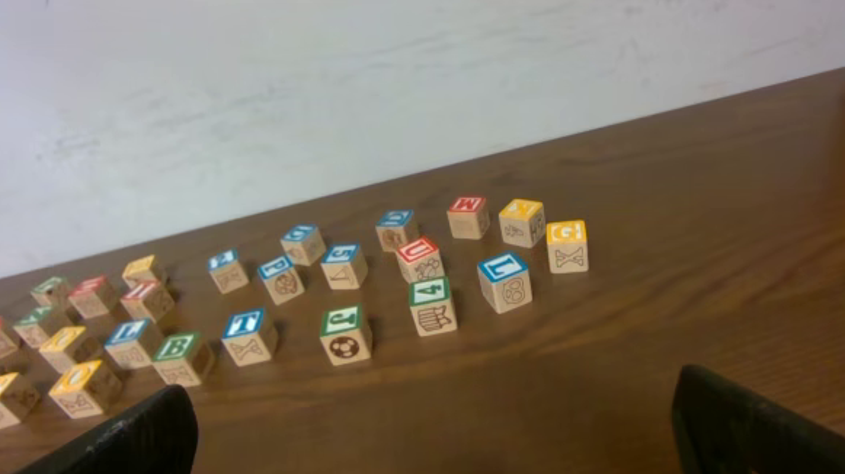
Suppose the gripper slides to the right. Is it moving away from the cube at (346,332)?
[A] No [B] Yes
B
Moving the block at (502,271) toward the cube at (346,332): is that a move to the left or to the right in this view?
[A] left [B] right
A
